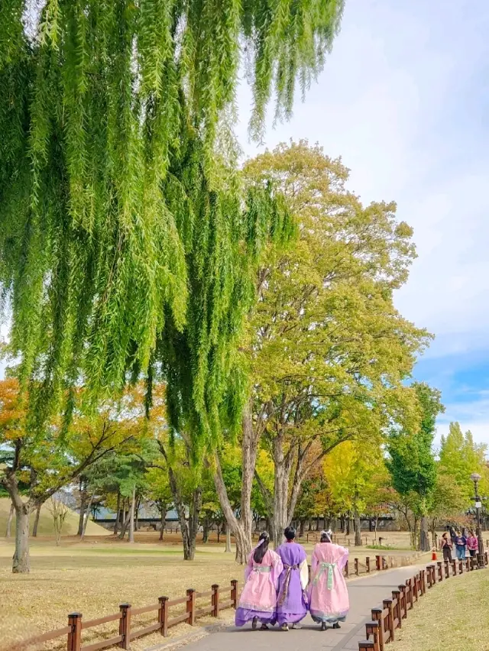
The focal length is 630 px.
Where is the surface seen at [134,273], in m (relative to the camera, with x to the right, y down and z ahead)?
(-1.01, -0.48, 5.75)

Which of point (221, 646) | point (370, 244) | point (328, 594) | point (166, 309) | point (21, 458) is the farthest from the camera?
point (370, 244)

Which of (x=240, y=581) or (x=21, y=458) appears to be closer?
(x=240, y=581)

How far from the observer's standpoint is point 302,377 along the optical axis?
868 inches

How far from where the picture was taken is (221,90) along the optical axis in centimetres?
565

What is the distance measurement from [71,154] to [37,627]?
7.64 meters

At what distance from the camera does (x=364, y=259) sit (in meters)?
25.3

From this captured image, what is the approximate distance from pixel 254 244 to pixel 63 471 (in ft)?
55.2

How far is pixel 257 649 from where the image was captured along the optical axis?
883 centimetres

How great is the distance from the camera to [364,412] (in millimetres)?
22969

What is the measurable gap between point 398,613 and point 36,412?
765 centimetres

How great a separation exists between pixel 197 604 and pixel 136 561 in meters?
17.3

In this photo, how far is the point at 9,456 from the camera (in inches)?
1662

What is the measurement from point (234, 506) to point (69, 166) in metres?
57.8

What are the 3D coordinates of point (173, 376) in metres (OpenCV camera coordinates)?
(-0.95, 0.68, 8.35)

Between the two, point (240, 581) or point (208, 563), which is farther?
point (208, 563)

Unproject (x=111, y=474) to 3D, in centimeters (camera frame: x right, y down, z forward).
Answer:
(-1180, 1315, 5544)

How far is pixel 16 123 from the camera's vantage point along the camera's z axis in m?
5.88

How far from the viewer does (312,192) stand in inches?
946

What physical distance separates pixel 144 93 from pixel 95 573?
19.0m

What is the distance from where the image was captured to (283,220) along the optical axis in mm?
9328

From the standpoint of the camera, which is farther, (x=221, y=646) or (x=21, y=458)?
(x=21, y=458)

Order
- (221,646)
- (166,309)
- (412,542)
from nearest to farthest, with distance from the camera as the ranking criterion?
(166,309) → (221,646) → (412,542)
